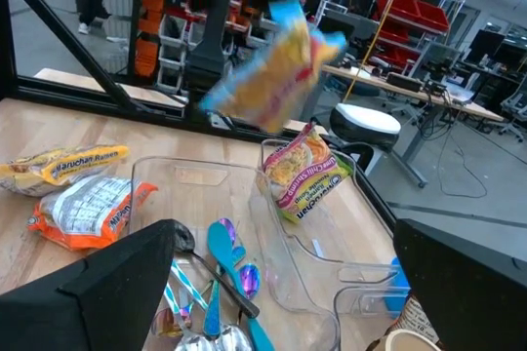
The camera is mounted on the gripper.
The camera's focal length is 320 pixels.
Is it a move to the right to line the TCP up with the thin teal utensil at column 220, row 245? Yes or no?

No

What's the approach distance from the fingertips to the ramen packet at column 33, row 175?

24.2 centimetres

The ramen packet at column 33, row 175 sideways from the fingers: how far?

Left 26.1 centimetres

